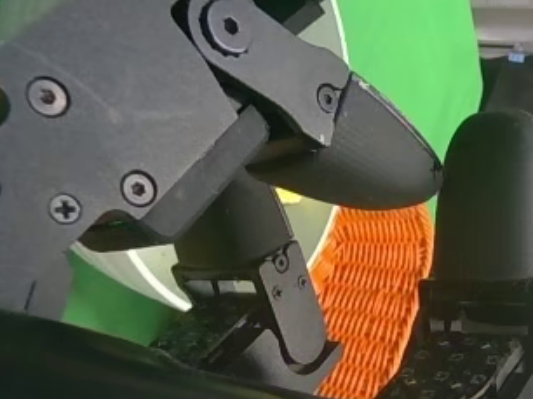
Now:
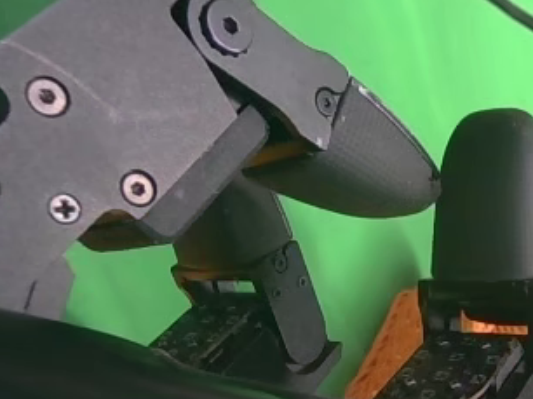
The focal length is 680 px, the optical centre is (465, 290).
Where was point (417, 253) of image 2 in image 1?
hidden
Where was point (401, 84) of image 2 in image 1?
out of view
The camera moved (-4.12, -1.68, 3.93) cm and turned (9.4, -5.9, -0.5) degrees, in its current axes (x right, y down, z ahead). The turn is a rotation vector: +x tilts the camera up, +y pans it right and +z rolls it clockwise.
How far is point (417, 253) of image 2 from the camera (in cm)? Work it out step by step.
In image 1: hidden, so can't triangulate
Depth by eye ≈ 51.0 cm
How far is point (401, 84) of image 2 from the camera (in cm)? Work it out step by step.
In image 1: out of view, so can't triangulate
Depth by eye ≈ 47.4 cm
